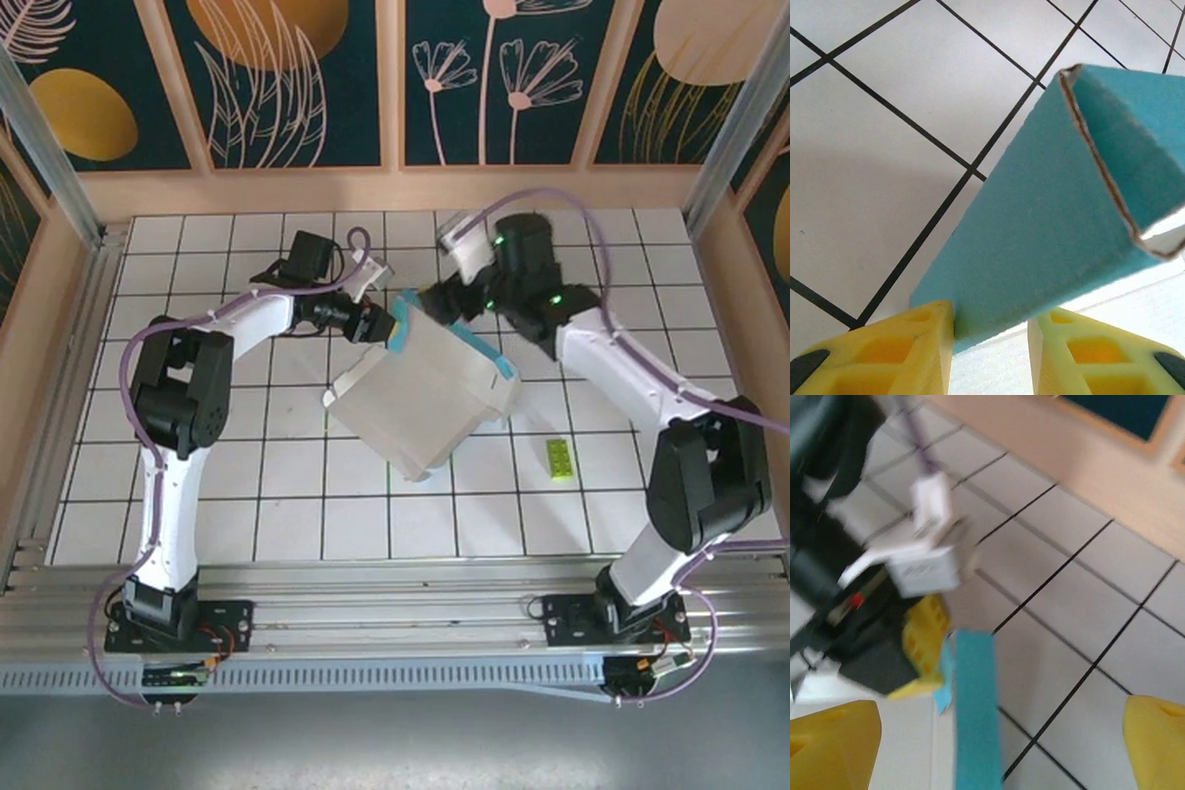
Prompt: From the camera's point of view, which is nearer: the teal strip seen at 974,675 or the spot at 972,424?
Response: The teal strip seen at 974,675

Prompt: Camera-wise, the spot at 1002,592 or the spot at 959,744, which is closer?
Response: The spot at 959,744

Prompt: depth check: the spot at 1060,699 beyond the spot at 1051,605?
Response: Nope

